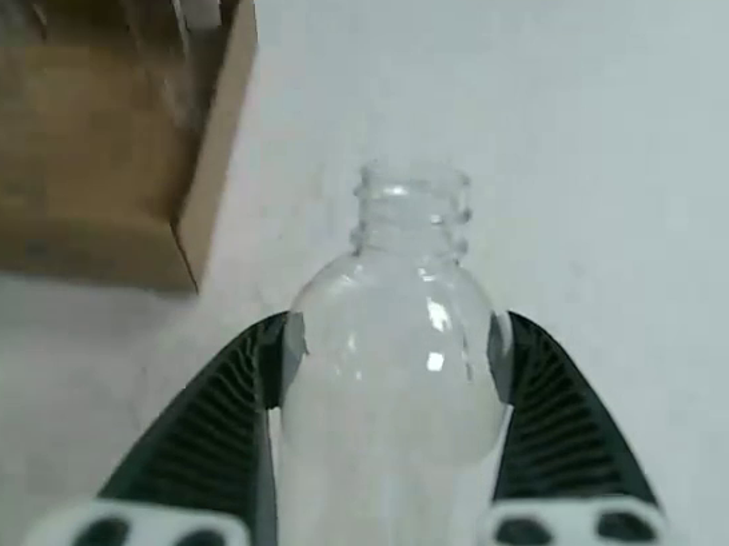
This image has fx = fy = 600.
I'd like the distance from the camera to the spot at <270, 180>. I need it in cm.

31.2 cm.

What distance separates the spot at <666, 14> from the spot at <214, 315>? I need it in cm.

Somewhere around 35.7 cm.

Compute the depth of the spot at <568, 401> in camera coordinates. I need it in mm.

Depth: 102 mm.

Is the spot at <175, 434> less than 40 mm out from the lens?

No

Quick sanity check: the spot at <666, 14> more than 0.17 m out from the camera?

Yes

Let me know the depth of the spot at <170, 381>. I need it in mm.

Around 263 mm.

